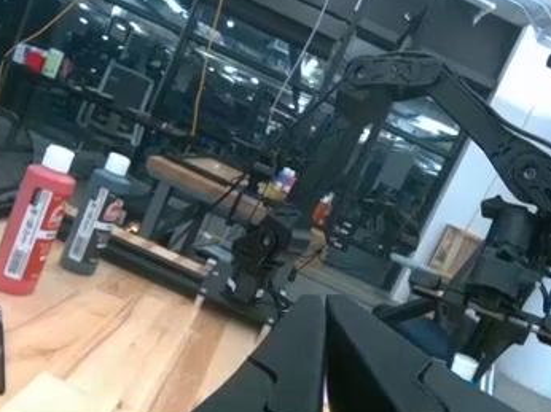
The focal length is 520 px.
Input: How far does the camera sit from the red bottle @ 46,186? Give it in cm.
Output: Depth: 53.1 centimeters.
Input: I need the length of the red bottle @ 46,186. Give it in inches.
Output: Somewhere around 6.5 inches.
